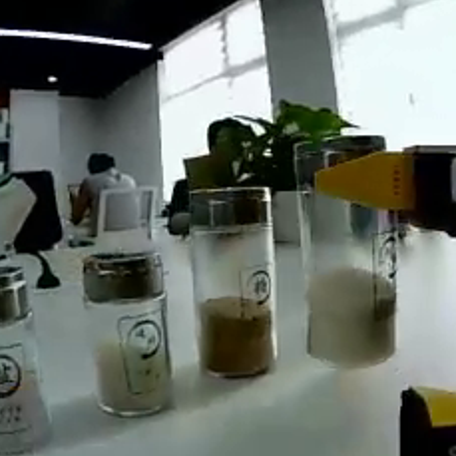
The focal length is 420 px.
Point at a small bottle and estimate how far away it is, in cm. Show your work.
Pixel: (126, 303)
Edges: (91, 338), (166, 329)
Size in the image = √((166 - 91)² + (338 - 329)²) = 76 px
Real size ≈ 4.0 cm
Depth = focal length × real size / size in the image = 420 × 4.0 / 76 = 22.1 cm
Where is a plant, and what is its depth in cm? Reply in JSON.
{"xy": [253, 146], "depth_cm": 104.6}
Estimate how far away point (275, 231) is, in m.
0.994
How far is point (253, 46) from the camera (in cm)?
334.2
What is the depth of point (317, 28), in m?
2.727
